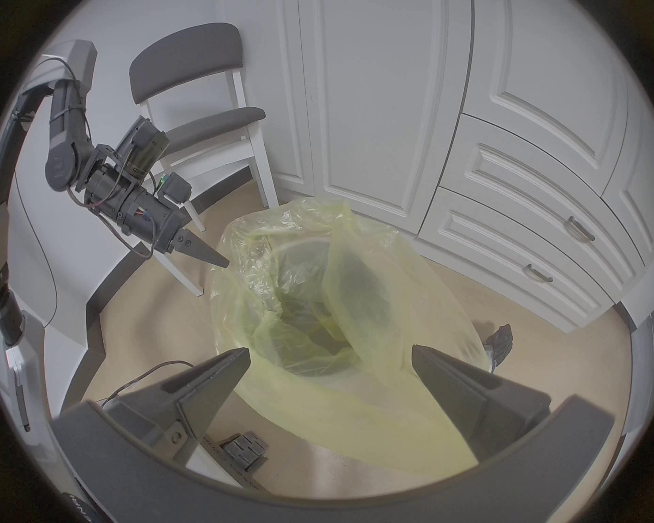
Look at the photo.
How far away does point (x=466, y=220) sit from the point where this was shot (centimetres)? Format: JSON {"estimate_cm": 39.0}
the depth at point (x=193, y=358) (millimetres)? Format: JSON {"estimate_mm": 384}
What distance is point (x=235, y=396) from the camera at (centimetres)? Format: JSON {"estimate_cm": 33.4}
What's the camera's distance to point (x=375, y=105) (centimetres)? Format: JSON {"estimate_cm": 32.3}
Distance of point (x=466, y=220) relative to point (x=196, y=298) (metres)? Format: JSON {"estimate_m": 0.855}
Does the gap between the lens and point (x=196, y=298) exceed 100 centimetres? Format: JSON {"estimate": false}
